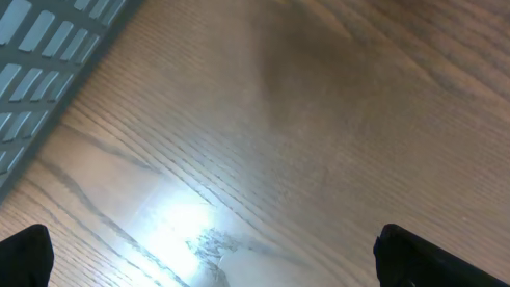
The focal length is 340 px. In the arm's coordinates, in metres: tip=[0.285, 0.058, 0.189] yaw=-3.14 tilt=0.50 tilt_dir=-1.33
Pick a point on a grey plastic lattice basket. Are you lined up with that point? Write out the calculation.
Grey plastic lattice basket: at (1, 9)
Spot straight below the gripper: (238, 171)
Gap right in the image ≈ -0.107 m
Gap up in the image ≈ 0.089 m
Image right, in the arm's axes = (cos(yaw), sin(yaw)) = (cos(-3.14), sin(-3.14)) = (-1.000, -0.002)
Image up, in the arm's axes = (-sin(yaw), cos(yaw)) = (0.002, -1.000)
Move = gap right × image right + gap up × image up = -0.107 × (-1.000, -0.002) + 0.089 × (0.002, -1.000) = (0.107, -0.089) m
Target = tip + move = (0.285, 0.058) + (0.107, -0.089) = (0.392, -0.031) m
Length of the move = √(0.107² + (-0.089)²) = 0.139 m
Lined up (within 0.02 m)? 0.139 ≥ 0.02, so no
